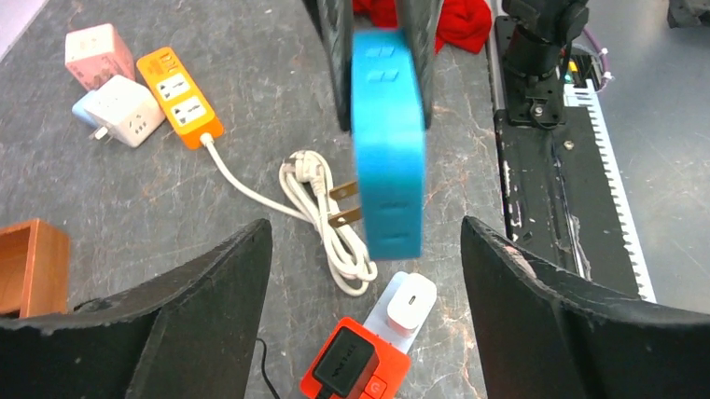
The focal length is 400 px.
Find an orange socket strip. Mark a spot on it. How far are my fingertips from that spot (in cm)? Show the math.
Where the fingertips would meet: pixel (365, 227), depth ≈ 14.9 cm
Orange socket strip: pixel (189, 112), depth ≈ 48.0 cm
Forward = object depth - fingertip depth = 48.0 - 14.9 = 33.1 cm
Right of the fingertips ≈ -21.4 cm
Down from the fingertips ≈ -9.5 cm
Straight-line distance = √(forward² + right² + down²) = √(33.1² + (-21.4)² + (-9.5)²) = 40.5 cm
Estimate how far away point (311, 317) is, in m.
0.383
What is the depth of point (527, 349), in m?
0.086
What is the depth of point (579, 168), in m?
0.454
